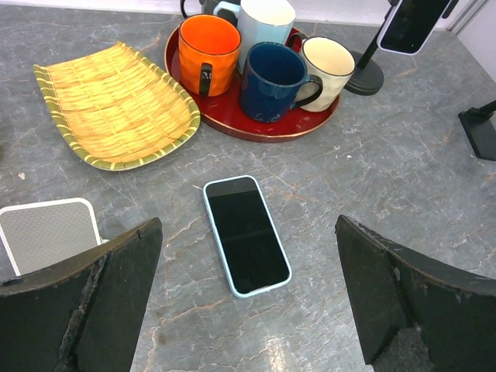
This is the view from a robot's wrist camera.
To pick up the phone at <257, 267>, how wide is it across? Report lengths in centimeters. Digits only.
7.6
How big is the phone at <257, 267> along its longest side? Report lengths in centimeters. Digits only.
14.9
Give the depth of the black stand at <477, 125> relative to the camera. Report lengths in centimeters. Digits only.
60.4
